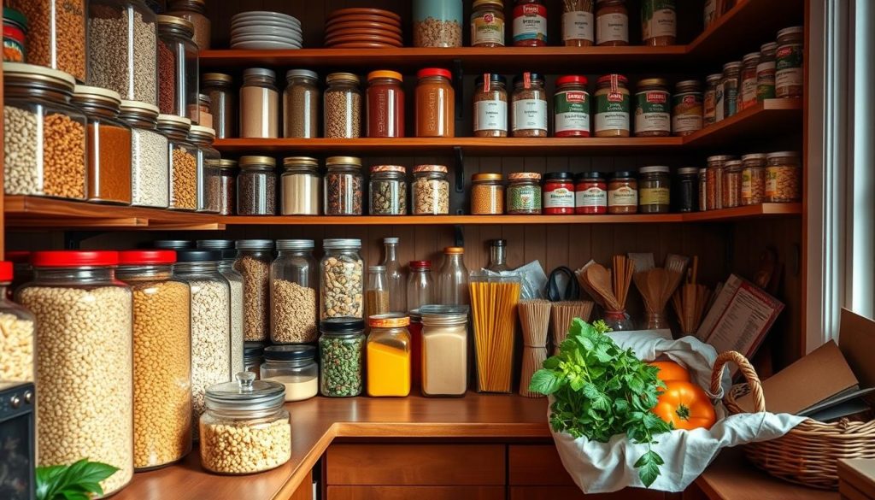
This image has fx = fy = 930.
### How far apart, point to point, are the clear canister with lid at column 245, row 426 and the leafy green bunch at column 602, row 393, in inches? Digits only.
19.5

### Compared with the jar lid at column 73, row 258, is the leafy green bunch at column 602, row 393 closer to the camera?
no

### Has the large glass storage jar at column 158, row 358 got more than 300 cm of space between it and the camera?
no

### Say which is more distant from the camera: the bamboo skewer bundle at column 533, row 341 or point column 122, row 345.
bamboo skewer bundle at column 533, row 341

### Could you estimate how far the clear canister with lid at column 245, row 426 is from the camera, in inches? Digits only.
49.7

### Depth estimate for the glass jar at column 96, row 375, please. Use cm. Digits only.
113.2

